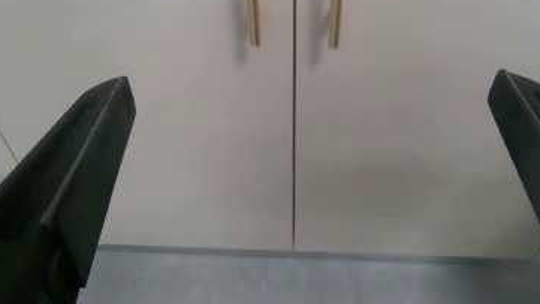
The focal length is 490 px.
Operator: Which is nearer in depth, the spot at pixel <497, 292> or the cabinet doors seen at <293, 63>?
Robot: the cabinet doors seen at <293, 63>
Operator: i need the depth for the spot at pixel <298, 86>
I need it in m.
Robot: 0.544 m
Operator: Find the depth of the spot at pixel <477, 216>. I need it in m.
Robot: 0.710 m
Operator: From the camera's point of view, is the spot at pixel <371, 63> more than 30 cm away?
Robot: yep
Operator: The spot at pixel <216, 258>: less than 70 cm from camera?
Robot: nope
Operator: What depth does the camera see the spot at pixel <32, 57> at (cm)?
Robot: 53.7 cm
